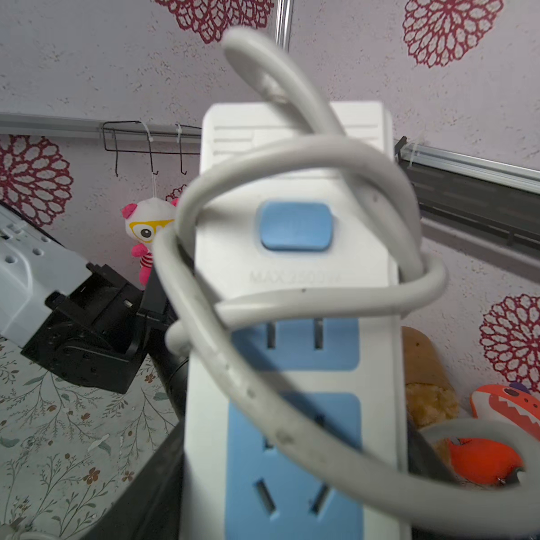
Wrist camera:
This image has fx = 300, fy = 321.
(1) What is the distance between the power strip seen at x=300, y=280 and the rounded blue button seen at x=296, y=227, measured point to point (centimetres)? Digits only.
Solution: 1.3
(2) How far does the rounded blue button extend at its longest (centimetres)? Digits only.
Solution: 2.0
(3) Measure the width of the rounded blue button from the image. (in centimetres) Digits only.
Solution: 1.3
(4) If I'm looking through this camera, how far away is the rounded blue button (centimetres)? Digits only.
Solution: 8.1
